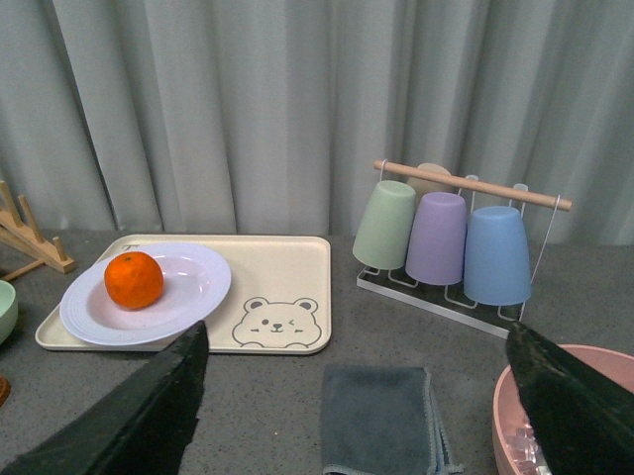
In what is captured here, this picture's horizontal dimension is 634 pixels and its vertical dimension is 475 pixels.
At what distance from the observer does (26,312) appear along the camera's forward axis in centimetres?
56.0

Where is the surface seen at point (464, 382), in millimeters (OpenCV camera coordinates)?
(168, 161, 451)

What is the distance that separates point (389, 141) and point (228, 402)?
1.543ft

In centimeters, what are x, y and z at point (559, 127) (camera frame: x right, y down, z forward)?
(40.9, -19.6, 66.2)

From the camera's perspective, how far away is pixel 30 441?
38.6 cm

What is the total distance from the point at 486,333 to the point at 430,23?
0.465 meters

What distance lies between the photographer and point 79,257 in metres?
0.682

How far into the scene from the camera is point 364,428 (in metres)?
0.391

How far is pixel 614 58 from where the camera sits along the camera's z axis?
577 mm

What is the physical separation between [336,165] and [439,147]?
17.9 centimetres

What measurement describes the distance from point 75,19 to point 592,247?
922mm

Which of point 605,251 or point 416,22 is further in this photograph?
point 605,251

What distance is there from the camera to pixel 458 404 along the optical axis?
425 mm

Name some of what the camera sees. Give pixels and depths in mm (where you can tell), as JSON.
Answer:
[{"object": "grey cloth", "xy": [380, 420], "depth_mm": 399}, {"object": "pink bowl", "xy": [506, 415]}, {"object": "cup rack", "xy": [432, 307], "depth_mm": 556}]

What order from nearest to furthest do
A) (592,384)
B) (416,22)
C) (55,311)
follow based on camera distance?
(592,384) < (55,311) < (416,22)

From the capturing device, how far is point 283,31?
1.841 ft

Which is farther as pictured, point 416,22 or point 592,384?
point 416,22

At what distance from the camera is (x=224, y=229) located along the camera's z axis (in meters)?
0.751
